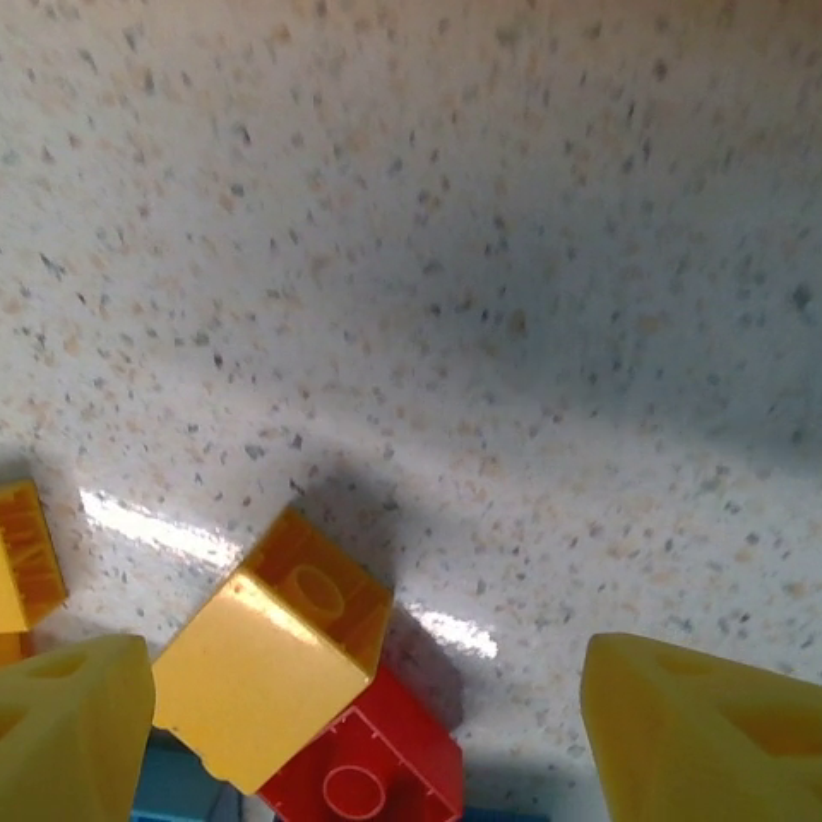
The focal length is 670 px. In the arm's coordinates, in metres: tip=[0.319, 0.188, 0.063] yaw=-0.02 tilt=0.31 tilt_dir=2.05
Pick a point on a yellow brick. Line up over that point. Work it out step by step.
Yellow brick: at (268, 660)
Going straight down, the gripper lands at: (402, 532)
Gap right in the image ≈ -0.022 m
Gap up in the image ≈ -0.014 m
Image right, in the arm's axes = (cos(yaw), sin(yaw)) = (cos(-0.02), sin(-0.02)) = (1.000, -0.020)
Image up, in the arm's axes = (-sin(yaw), cos(yaw)) = (0.020, 1.000)
Move = gap right × image right + gap up × image up = -0.022 × (1.000, -0.020) + (-0.014) × (0.020, 1.000) = (-0.022, -0.014) m
Goal = tip + move = (0.319, 0.188) + (-0.022, -0.014) = (0.297, 0.174) m
Length of the move = √((-0.022)² + (-0.014)²) = 0.026 m
Lined up before moving (within 0.02 m)? 0.026 ≥ 0.02, so no
